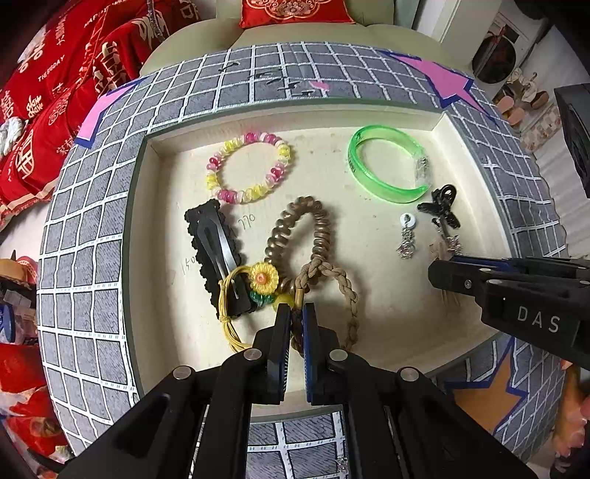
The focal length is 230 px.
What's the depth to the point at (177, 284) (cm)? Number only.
14.3
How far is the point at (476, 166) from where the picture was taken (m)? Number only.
0.152
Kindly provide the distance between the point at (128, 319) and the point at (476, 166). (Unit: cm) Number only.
29.9
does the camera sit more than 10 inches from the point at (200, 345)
Nope
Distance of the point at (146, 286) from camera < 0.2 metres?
Yep
